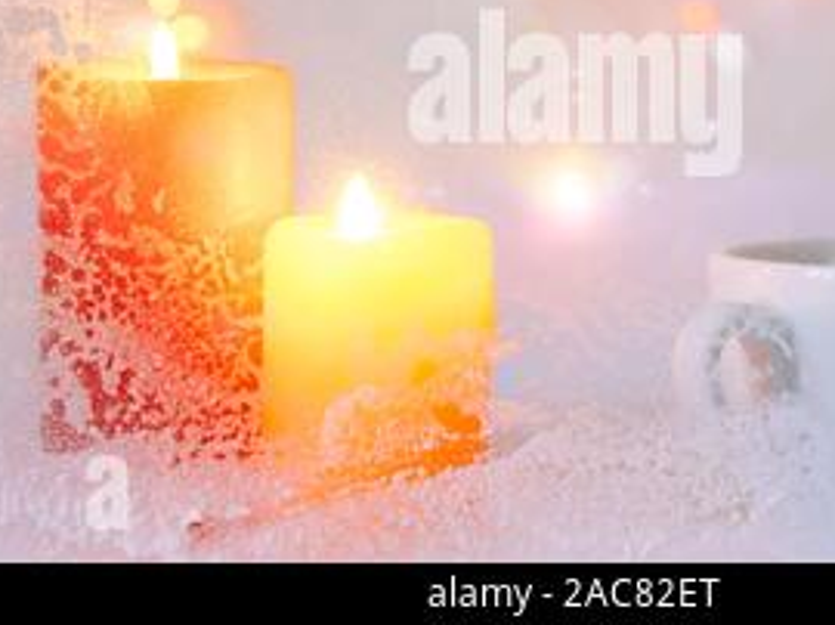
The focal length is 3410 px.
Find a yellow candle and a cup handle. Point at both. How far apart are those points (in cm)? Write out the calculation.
Yellow candle: at (378, 335), depth ~ 90.8 cm
Cup handle: at (712, 348), depth ~ 88.6 cm
Difference across the image ~ 8.8 cm
Depth difference = 90.8 - 88.6 = 2.2 cm
Straight-line distance = sqrt(difference across the image**2 + depth difference**2) = sqrt(8.8**2 + 2.2**2) = 9.1 cm
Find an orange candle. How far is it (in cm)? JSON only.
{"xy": [156, 242], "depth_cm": 93.6}
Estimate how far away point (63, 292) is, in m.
0.945
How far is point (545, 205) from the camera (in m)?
1.080
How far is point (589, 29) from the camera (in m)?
1.068
